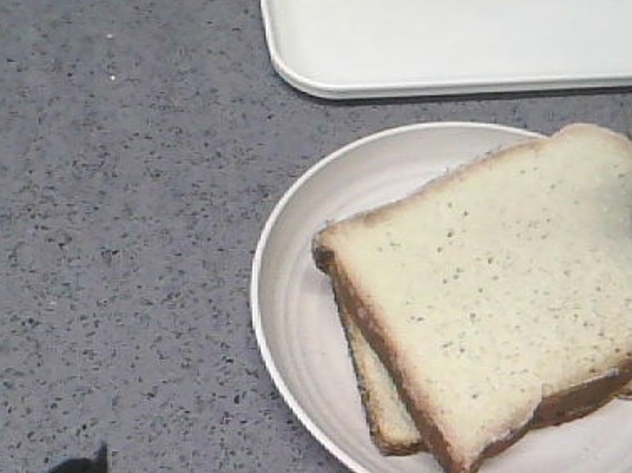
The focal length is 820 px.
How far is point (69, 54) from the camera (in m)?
0.418
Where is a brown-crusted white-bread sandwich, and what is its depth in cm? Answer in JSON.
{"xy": [512, 294], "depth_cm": 30.3}
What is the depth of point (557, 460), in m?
0.319
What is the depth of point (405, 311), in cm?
29.8
